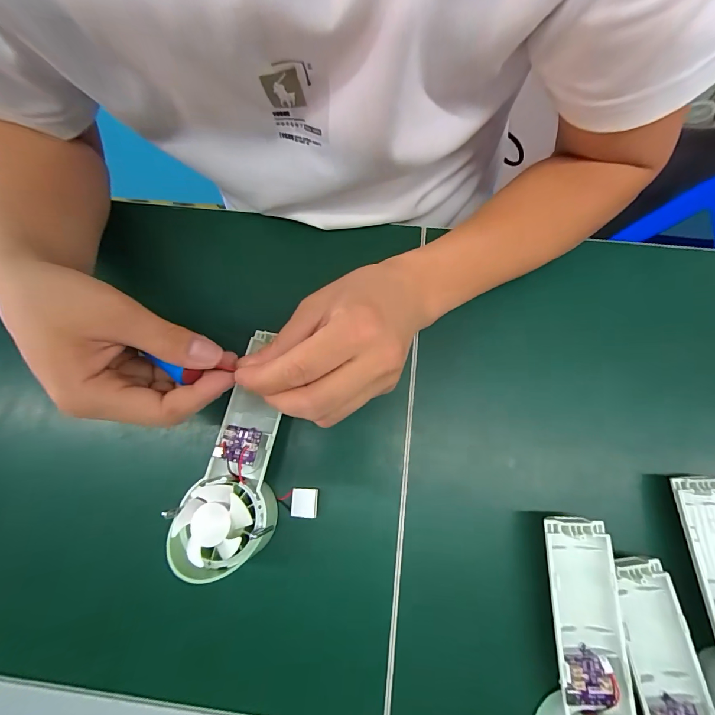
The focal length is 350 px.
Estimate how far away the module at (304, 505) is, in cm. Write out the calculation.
Edges: (304, 488), (304, 518)
True size ≈ 2.3 cm
Size in pixels = 518 - 488 = 30 px
Distance = focal length * true size / size in pixels = 350 * 2.3 / 30 = 26.8 cm
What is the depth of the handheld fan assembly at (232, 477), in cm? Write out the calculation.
Edges: (280, 413), (184, 582)
True size ≈ 14.4 cm
Size in pixels = sqrt((280 - 184)^2 + (582 - 413)^2) = 194 px
Distance = focal length * true size / size in pixels = 350 * 14.4 / 194 = 26.0 cm
